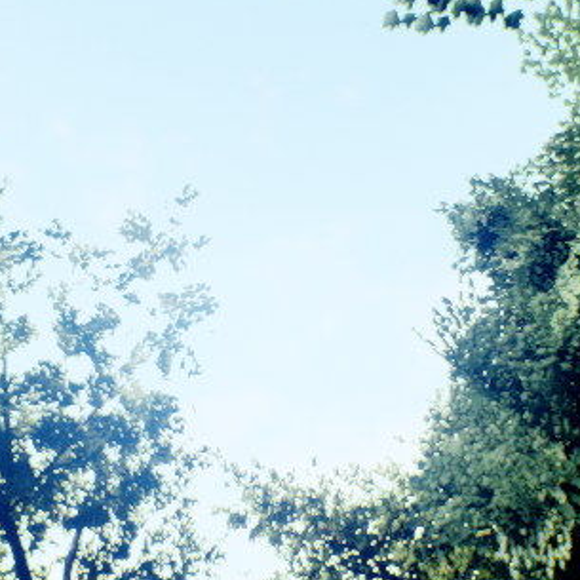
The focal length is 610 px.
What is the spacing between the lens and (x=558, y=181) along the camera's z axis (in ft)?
80.5

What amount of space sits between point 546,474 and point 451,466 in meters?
5.57

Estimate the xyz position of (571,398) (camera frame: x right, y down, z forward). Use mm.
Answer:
(9360, 3695, 21661)

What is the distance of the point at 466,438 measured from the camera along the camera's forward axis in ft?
91.4

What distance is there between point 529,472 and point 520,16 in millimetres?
19812

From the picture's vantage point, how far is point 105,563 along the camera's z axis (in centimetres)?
2035

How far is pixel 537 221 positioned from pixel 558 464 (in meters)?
9.68

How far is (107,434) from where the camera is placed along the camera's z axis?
17087 mm

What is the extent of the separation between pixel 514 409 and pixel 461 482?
16.9 ft

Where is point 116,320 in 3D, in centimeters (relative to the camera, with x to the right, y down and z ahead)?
(-551, 98, 1865)

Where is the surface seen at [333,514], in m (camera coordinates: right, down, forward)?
(3.04, 16.90, 46.12)

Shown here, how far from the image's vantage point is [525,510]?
22490 millimetres

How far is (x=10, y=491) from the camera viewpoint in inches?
686

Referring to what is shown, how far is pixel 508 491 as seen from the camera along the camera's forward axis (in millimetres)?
24447

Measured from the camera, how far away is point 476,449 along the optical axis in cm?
2575

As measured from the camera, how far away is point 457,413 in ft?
95.4

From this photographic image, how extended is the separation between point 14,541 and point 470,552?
97.1 feet
